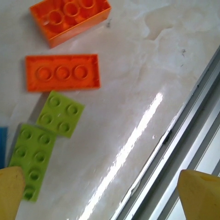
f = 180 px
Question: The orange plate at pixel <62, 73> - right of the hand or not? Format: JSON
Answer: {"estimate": false}

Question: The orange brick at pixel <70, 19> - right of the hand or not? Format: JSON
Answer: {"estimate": false}

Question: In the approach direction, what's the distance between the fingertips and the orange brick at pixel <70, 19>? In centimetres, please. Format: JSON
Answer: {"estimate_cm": 10.5}

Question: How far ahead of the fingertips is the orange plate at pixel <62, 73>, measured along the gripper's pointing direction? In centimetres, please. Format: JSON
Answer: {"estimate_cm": 9.2}

